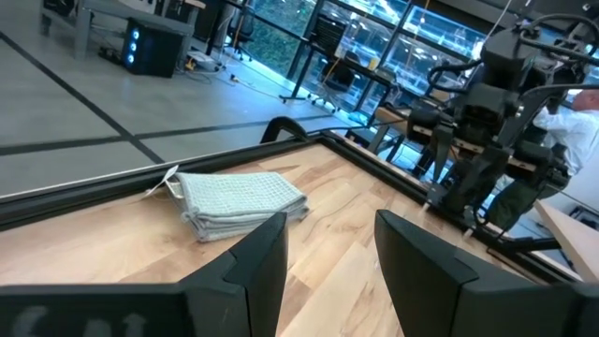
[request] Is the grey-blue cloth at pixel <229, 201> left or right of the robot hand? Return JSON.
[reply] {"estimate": "left"}
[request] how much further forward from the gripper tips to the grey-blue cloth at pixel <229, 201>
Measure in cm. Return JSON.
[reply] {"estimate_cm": 25.2}
